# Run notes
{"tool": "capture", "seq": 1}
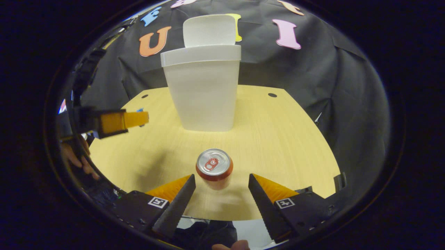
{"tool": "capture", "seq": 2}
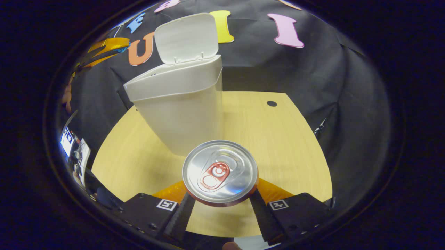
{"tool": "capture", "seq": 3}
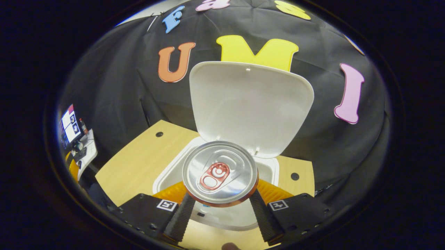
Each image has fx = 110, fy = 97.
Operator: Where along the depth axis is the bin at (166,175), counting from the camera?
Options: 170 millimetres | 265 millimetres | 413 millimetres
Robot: 170 millimetres
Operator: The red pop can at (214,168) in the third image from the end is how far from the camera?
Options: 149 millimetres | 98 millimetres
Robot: 149 millimetres
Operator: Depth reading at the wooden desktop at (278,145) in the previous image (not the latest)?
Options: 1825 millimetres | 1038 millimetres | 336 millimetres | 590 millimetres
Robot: 336 millimetres
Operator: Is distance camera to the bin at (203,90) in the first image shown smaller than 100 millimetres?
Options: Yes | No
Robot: No
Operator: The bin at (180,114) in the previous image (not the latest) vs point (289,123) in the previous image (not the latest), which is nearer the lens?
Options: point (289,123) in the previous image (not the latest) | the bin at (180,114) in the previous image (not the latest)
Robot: the bin at (180,114) in the previous image (not the latest)
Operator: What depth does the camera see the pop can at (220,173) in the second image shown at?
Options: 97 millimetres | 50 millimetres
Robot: 97 millimetres
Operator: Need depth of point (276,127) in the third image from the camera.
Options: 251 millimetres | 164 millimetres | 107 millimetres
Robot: 164 millimetres
